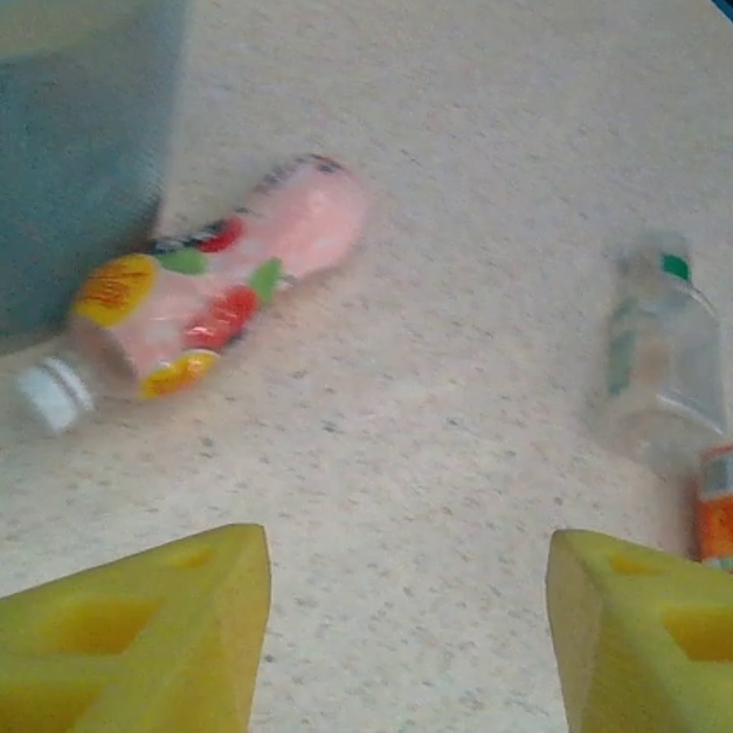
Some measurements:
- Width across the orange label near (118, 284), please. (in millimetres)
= 38
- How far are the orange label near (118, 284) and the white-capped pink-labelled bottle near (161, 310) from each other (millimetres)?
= 22
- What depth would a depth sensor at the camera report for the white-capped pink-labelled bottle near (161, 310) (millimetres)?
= 299
